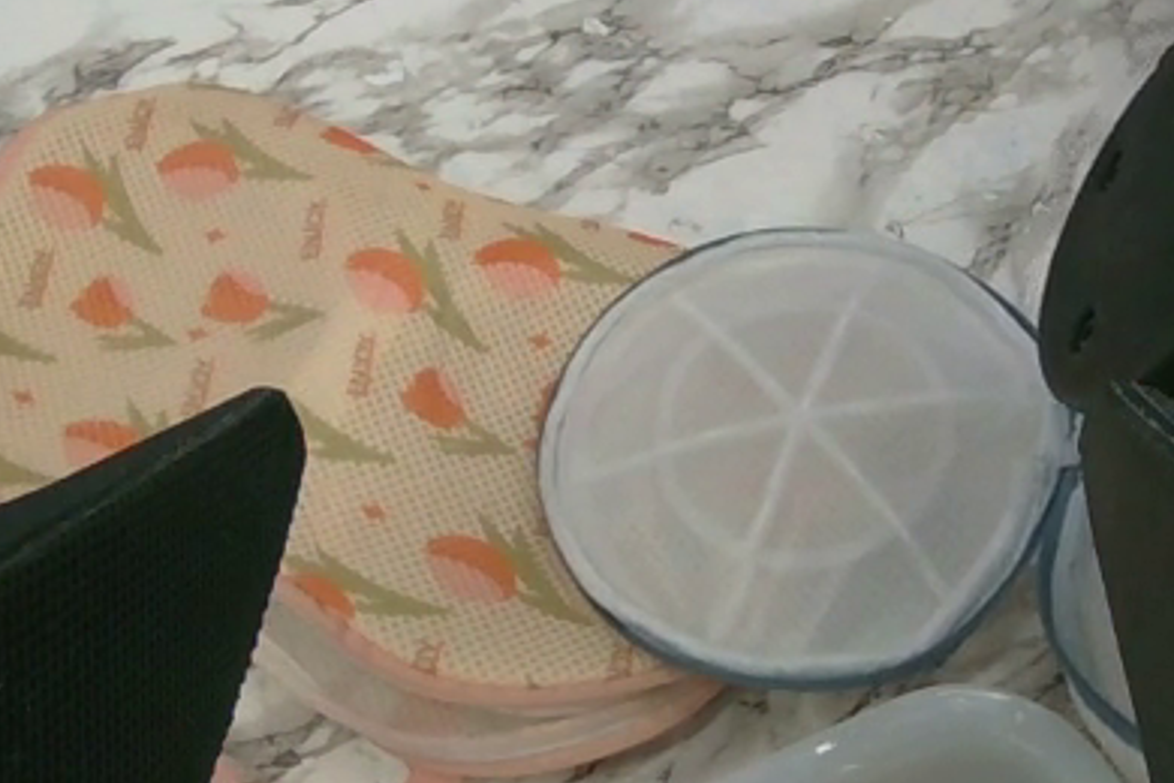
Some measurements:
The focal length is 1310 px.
The lid at (x=808, y=423) is roughly 6.1 inches across.
The scene depth at the bag at (x=185, y=251) is 17.4 inches.
